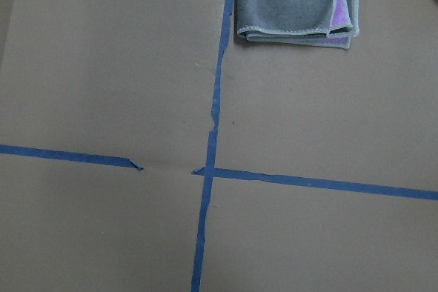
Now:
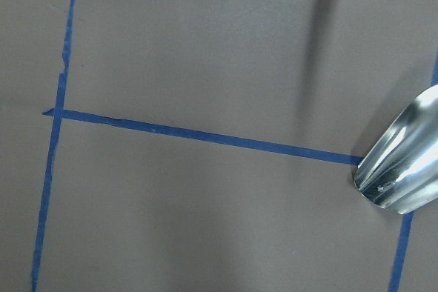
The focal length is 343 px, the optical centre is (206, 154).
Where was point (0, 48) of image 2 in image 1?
[145, 108]
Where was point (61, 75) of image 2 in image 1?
[210, 133]
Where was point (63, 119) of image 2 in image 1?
[214, 178]
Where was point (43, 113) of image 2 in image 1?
[193, 172]
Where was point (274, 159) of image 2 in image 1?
[428, 206]
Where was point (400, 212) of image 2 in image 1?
out of view
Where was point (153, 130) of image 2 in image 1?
[308, 184]
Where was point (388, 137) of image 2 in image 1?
out of view
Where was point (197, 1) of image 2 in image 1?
[345, 58]
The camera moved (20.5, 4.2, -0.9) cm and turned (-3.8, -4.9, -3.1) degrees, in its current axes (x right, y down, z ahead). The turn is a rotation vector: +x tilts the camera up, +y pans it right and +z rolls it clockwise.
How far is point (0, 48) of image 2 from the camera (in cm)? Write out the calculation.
Same point in image 1: (145, 108)
Lens distortion: small
Without the rotation = (145, 108) rotated by (3.8, 4.9, 3.1) degrees = (178, 83)
Shift in x = 178 − 0 = 178 px
Pixels from centre = 178 − 206 = -28 px
Depth = (focal length × move right − pixels from centre × move ahead) / shift = (343 × 20.5 − (-28) × (-0.9)) / 178 = (7031.5 − 25.2) / 178 = 7006.3 / 178 = 39.4 cm
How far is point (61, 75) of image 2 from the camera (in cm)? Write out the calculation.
Same point in image 1: (210, 133)
Lens distortion: small
Without the rotation = (210, 133) rotated by (3.8, 4.9, 3.1) degrees = (241, 111)
Shift in x = 241 − 61 = 180 px
Pixels from centre = 241 − 206 = 35 px
Depth = (focal length × move right − pixels from centre × move ahead) / shift = (343 × 20.5 − 35 × (-0.9)) / 180 = (7031.5 − (-31.5)) / 180 = 7063 / 180 = 39.2 cm
